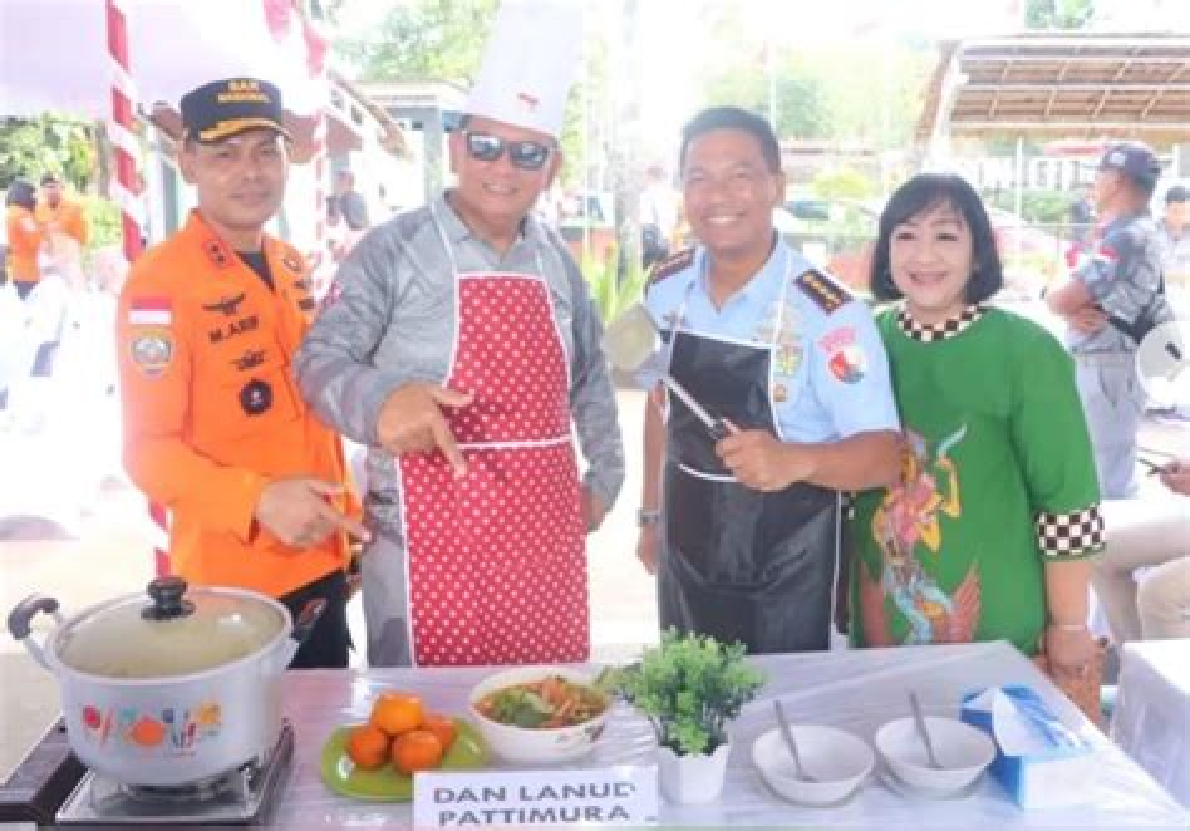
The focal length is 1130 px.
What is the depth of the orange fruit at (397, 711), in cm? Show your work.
Opposite edges: (370, 714), (426, 714)
Physical span ≈ 5.8 cm
Span in the image = 426 − 370 = 56 px
Depth = focal length × physical span ÷ span in the image = 1130 × 5.8 ÷ 56 = 117.0 cm
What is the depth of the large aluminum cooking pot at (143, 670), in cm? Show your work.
Opposite edges: (8, 627), (314, 627)
Physical span ≈ 26.8 cm
Span in the image = 314 − 8 = 306 px
Depth = focal length × physical span ÷ span in the image = 1130 × 26.8 ÷ 306 = 99.0 cm
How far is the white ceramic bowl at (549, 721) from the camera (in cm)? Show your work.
Opposite edges: (470, 707), (609, 707)
Physical span ≈ 13.9 cm
Span in the image = 609 − 470 = 139 px
Depth = focal length × physical span ÷ span in the image = 1130 × 13.9 ÷ 139 = 113.0 cm
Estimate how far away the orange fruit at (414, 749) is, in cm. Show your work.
Opposite edges: (390, 753), (444, 753)
Physical span ≈ 5.4 cm
Span in the image = 444 − 390 = 54 px
Depth = focal length × physical span ÷ span in the image = 1130 × 5.4 ÷ 54 = 113.0 cm
